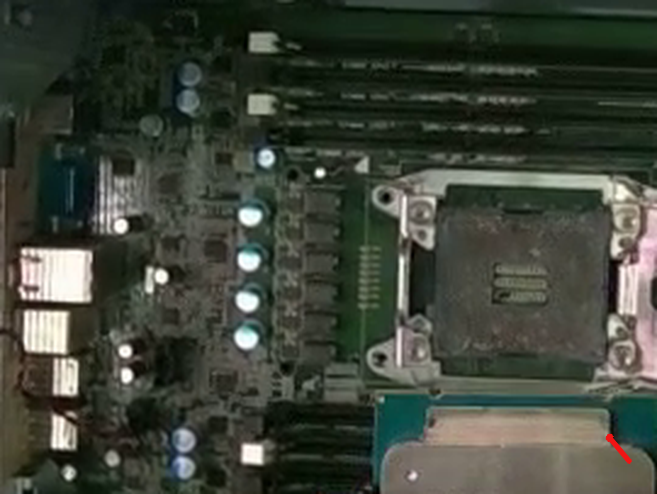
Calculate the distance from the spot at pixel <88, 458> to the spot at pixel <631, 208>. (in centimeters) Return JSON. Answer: {"result_cm": 20.9}
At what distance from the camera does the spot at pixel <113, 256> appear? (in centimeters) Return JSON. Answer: {"result_cm": 34.9}
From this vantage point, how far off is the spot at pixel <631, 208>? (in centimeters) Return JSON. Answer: {"result_cm": 32.2}
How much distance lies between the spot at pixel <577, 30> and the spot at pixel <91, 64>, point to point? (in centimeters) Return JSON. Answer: {"result_cm": 17.1}
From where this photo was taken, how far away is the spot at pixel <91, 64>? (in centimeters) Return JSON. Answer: {"result_cm": 34.8}
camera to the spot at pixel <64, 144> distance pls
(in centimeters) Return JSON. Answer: {"result_cm": 34.5}
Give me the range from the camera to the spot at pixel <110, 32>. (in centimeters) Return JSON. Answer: {"result_cm": 34.7}
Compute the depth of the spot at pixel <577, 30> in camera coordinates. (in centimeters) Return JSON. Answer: {"result_cm": 32.3}
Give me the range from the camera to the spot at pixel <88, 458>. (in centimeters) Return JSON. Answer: {"result_cm": 36.2}
